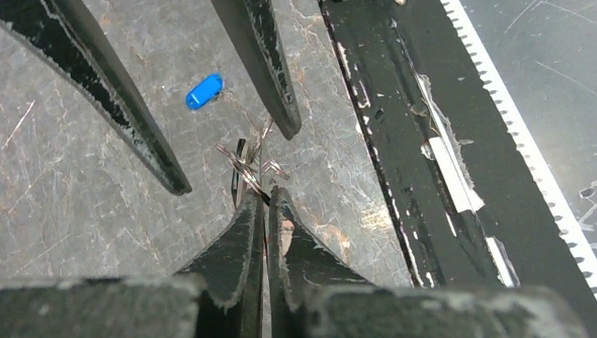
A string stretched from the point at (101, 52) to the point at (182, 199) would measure 34 centimetres.
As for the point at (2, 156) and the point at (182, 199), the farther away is the point at (2, 156).
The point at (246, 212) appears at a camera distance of 12 centimetres.
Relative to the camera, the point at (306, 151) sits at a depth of 42 centimetres.
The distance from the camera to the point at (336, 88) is 43 centimetres.
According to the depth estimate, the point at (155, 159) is 11 centimetres from the camera.
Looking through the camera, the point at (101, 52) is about 10 centimetres away.
